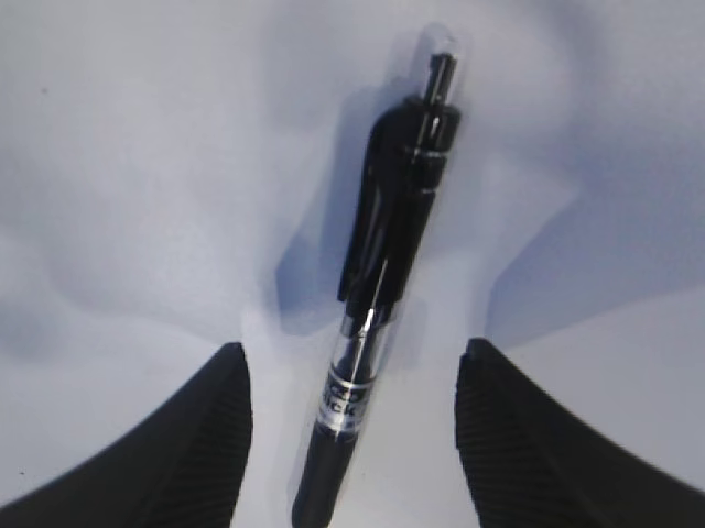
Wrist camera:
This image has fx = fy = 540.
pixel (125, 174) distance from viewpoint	12.1 cm
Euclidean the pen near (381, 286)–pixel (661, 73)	6.7 cm
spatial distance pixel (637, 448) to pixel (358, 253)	9.2 cm
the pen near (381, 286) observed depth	11.7 cm
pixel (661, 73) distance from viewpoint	10.1 cm
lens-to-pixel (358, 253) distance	11.5 cm
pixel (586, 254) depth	11.8 cm
